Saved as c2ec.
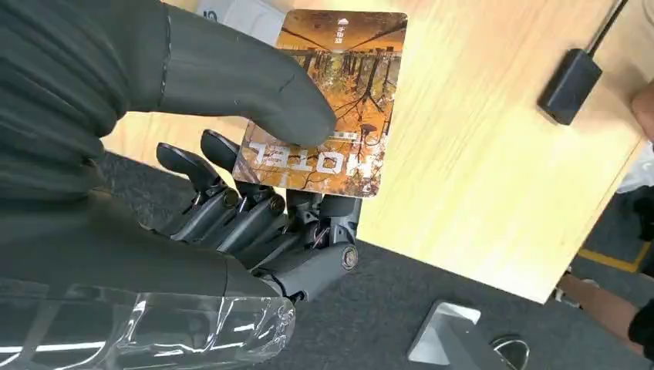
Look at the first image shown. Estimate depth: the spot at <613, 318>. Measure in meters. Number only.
1.22
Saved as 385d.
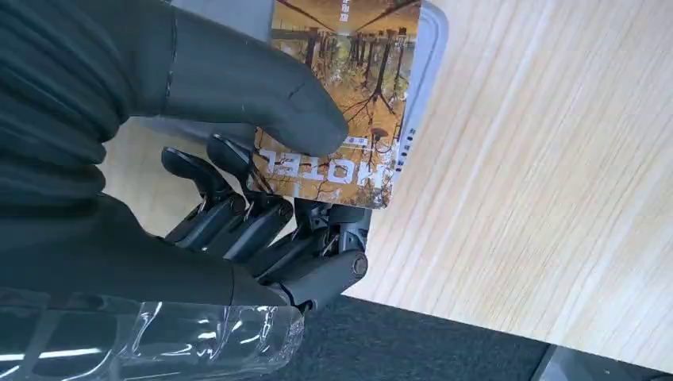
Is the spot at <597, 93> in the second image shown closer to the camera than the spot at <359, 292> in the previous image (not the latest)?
Yes
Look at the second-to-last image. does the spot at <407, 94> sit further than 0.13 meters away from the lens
Yes
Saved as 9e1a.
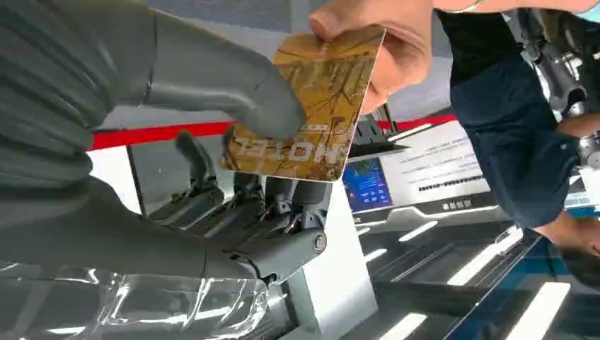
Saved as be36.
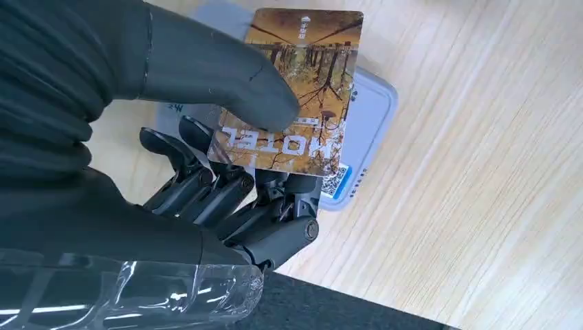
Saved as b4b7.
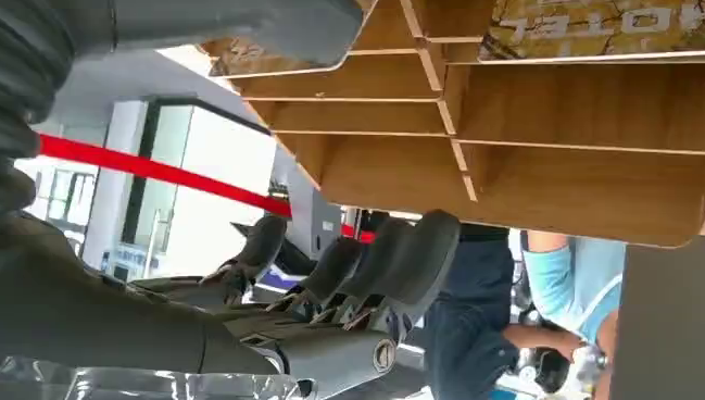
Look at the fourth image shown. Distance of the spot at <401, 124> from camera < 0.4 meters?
Yes
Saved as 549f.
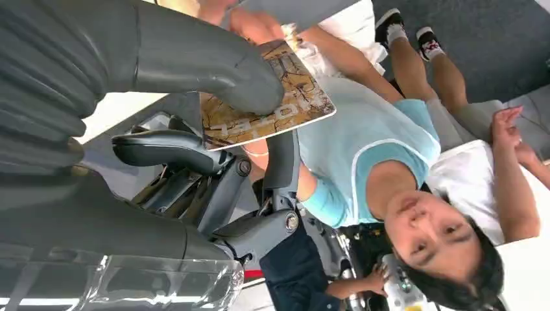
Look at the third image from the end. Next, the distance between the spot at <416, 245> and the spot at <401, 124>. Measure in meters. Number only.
0.10
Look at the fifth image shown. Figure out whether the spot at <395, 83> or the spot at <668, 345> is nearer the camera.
spot at <395, 83>
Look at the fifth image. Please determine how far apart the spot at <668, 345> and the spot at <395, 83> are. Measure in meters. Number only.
0.24
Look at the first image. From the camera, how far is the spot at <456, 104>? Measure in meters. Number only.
0.34
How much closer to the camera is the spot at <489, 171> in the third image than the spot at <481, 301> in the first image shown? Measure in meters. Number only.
0.31
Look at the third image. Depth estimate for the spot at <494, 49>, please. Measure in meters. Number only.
1.21
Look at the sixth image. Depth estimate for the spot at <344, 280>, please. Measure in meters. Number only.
1.43
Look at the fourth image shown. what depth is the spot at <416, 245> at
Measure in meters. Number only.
0.24
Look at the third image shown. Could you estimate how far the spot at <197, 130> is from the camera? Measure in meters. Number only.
1.06
